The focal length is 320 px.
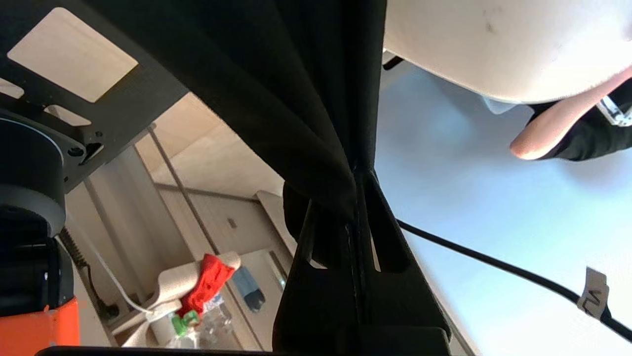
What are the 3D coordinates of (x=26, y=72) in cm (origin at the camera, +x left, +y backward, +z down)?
(21.8, -24.1, -8.2)

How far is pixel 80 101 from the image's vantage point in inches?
10.90

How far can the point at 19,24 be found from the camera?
210 millimetres

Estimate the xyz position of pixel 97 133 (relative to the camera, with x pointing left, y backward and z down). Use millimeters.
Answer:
(212, -310, -47)

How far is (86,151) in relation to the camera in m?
0.307

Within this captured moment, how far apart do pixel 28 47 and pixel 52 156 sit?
3.32 inches

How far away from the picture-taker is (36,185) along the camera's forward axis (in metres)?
0.236

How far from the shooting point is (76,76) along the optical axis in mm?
260

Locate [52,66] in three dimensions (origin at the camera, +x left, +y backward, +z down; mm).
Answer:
(203, -246, -89)

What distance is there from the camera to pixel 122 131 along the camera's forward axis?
319mm

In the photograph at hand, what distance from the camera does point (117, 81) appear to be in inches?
11.01

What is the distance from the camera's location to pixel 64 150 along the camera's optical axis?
11.20 inches

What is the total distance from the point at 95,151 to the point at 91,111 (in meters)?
0.049

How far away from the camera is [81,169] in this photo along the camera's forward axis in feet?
1.062
